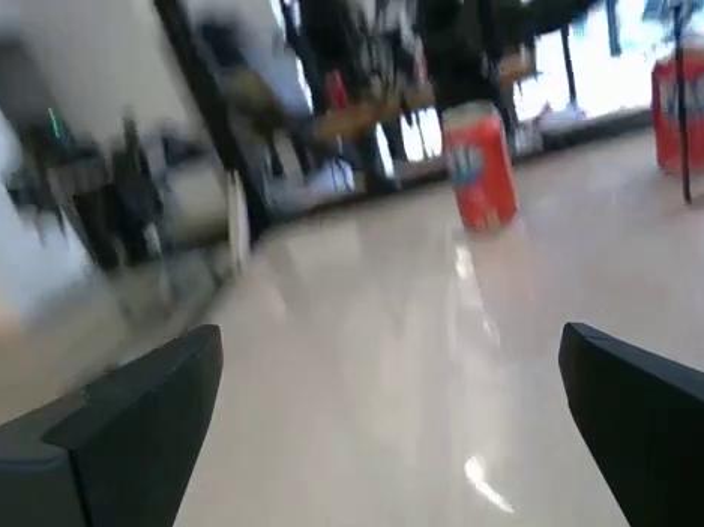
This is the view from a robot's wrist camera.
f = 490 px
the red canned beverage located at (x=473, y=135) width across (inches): 2.5
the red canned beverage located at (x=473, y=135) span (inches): 5.6
